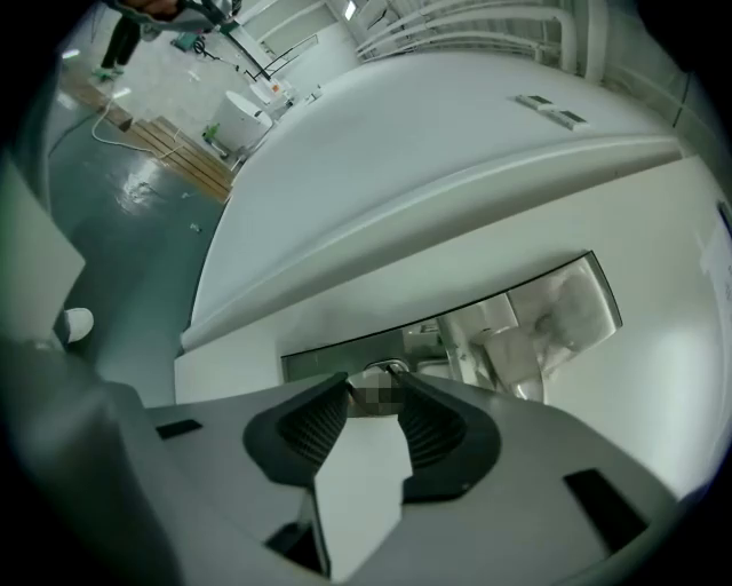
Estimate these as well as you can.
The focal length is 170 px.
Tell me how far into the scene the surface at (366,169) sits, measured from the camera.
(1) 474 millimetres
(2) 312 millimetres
2
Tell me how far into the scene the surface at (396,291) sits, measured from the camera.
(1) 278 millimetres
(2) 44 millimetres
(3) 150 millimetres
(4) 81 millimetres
3
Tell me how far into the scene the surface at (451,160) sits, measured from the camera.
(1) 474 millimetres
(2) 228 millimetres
2
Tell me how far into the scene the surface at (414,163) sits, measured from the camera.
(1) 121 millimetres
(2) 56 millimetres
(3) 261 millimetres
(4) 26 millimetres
3
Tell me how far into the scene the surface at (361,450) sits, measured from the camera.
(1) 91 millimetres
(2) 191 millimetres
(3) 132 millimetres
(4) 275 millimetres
3
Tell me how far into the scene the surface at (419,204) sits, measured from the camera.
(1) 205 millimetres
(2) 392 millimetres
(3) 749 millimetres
1
